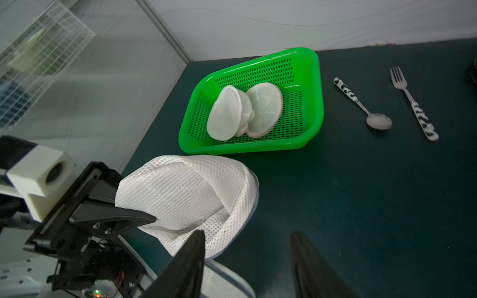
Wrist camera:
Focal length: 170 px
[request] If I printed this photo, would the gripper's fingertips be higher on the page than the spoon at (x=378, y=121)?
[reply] No.
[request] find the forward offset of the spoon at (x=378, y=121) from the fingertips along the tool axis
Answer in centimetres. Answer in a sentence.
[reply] The approach depth from the fingertips to the spoon at (x=378, y=121) is about 28.8 centimetres.
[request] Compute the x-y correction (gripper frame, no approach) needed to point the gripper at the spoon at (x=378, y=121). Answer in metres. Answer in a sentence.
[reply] To line the gripper up with the spoon at (x=378, y=121) in its own frame, it should move 0.289 metres right and 0.033 metres down.
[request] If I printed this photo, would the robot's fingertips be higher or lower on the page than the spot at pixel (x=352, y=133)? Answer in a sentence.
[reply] In the photo, the robot's fingertips appear lower than the spot at pixel (x=352, y=133).
